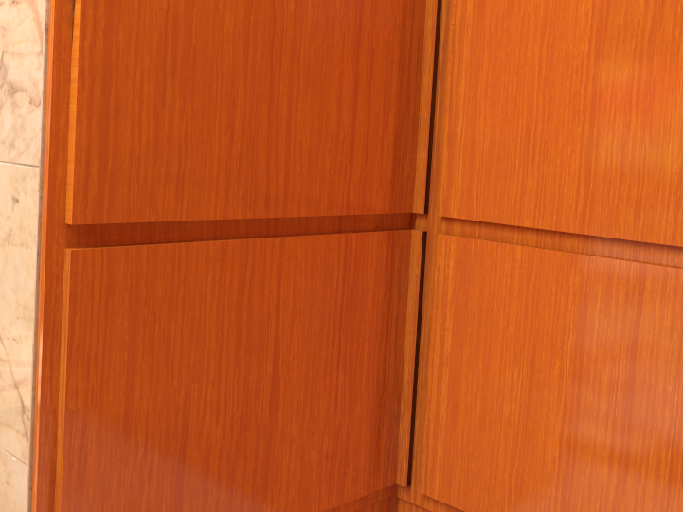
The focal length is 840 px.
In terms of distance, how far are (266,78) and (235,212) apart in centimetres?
33

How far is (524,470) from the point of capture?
2224 mm

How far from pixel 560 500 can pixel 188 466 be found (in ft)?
3.05

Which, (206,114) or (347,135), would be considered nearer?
(206,114)

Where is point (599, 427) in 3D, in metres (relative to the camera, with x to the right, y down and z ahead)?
(0.62, 0.41, 2.07)

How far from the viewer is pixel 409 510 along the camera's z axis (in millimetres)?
2539

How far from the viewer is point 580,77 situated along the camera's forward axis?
80.1 inches

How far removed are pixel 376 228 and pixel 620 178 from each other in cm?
68

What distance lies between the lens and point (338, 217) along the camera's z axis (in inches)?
87.9

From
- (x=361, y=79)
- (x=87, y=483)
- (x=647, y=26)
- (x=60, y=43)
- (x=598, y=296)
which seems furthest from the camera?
(x=361, y=79)

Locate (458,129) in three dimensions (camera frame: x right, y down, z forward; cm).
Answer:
(32, -35, 229)

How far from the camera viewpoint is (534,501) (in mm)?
2208

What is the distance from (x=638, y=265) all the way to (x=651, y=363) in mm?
228

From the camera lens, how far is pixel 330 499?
91.3 inches

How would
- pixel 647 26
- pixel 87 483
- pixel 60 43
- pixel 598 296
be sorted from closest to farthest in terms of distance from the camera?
pixel 60 43 < pixel 87 483 < pixel 647 26 < pixel 598 296

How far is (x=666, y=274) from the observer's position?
1.93 metres

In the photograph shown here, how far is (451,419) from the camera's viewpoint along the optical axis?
2.37 meters

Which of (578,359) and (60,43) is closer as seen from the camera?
(60,43)

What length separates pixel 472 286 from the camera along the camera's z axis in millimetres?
2295

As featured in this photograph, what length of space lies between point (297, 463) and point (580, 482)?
2.32ft

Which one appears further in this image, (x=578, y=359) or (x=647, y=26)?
(x=578, y=359)

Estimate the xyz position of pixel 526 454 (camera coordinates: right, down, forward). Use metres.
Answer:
(0.48, 0.51, 2.22)

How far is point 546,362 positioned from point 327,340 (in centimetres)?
56
